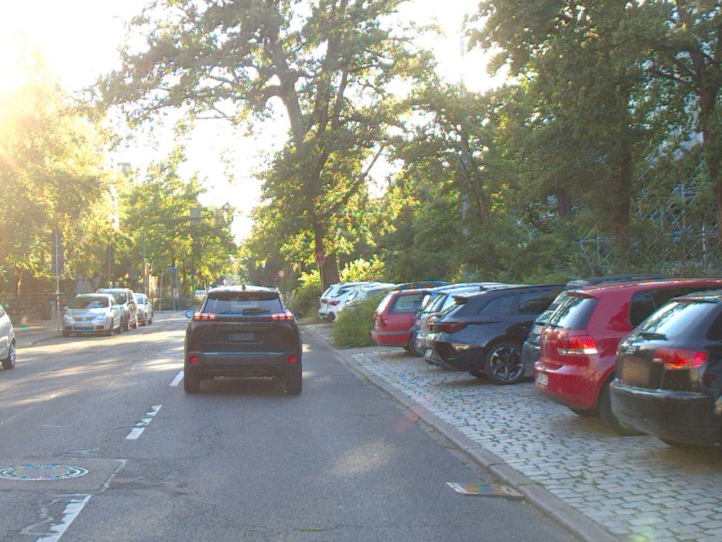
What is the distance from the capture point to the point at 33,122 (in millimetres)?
39753

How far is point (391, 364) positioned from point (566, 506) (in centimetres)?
1409

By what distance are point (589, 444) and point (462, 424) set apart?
85.2 inches

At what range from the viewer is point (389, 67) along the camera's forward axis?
41821mm

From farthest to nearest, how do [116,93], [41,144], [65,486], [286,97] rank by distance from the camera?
[286,97] > [116,93] > [41,144] > [65,486]

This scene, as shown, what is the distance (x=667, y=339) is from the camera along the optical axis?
29.1ft

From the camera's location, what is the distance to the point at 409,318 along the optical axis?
2411cm

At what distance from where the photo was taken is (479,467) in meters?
9.91

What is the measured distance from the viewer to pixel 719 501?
7673 mm

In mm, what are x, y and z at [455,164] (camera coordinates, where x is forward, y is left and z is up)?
(34543, -2999, 3256)

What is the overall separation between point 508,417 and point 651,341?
12.3ft

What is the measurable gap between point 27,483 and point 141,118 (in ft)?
119

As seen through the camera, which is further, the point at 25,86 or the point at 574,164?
the point at 25,86

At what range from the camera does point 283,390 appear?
16.0 m

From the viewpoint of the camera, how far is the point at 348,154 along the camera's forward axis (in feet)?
162

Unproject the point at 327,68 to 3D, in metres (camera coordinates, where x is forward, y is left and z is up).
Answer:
(44.61, 1.43, 8.03)

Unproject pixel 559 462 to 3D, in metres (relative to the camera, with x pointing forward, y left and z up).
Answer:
(9.64, -1.76, -1.63)

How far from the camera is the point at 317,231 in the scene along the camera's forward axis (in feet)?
155

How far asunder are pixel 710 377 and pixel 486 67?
13.6 m

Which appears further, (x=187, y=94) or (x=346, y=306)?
(x=187, y=94)

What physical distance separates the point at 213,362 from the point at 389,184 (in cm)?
3048

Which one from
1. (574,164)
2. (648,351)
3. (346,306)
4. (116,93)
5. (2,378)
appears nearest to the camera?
(648,351)

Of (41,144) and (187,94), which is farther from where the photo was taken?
(187,94)
